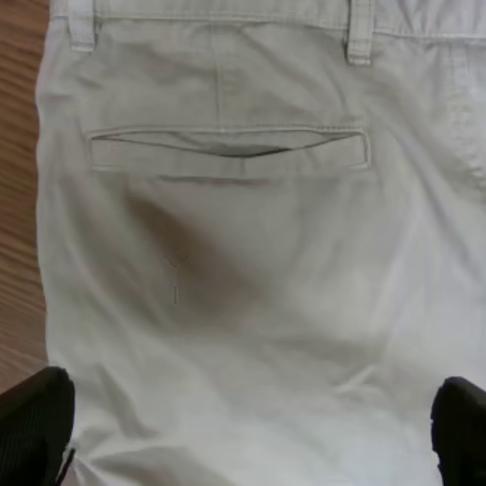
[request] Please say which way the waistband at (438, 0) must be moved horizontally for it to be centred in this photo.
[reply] left
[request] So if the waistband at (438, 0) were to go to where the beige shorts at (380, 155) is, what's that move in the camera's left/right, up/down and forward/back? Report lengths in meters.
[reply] left: 0.027; down: 0.078; forward: 0.015
